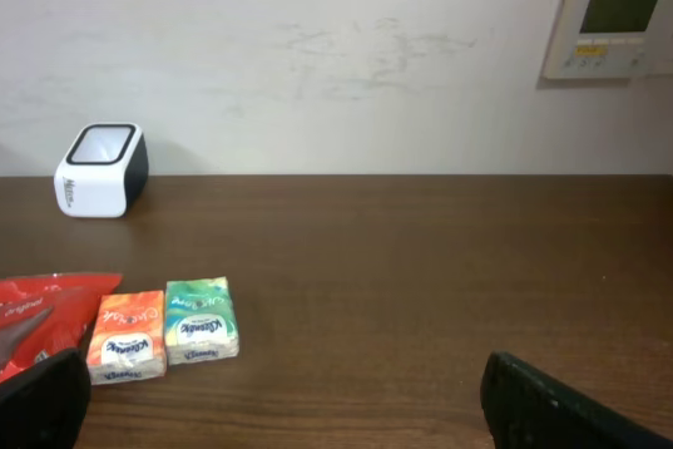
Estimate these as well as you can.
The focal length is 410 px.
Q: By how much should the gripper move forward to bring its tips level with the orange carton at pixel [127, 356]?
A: 0.15m
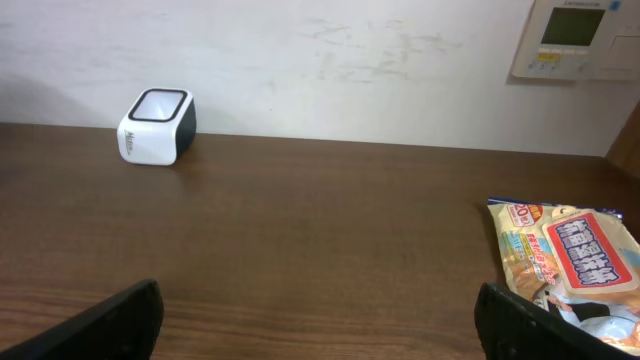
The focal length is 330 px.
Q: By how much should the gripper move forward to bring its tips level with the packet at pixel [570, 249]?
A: 0.19m
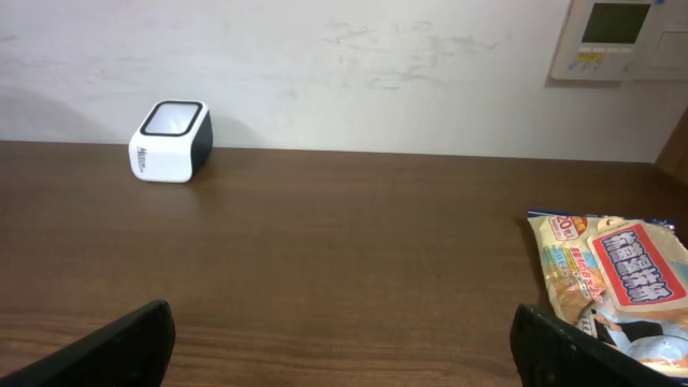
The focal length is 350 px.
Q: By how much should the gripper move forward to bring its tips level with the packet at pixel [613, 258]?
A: 0.20m
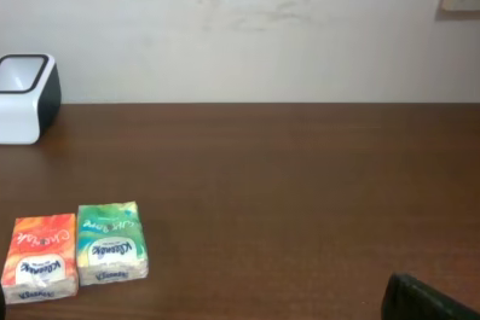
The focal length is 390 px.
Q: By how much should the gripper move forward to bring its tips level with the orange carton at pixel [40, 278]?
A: 0.15m
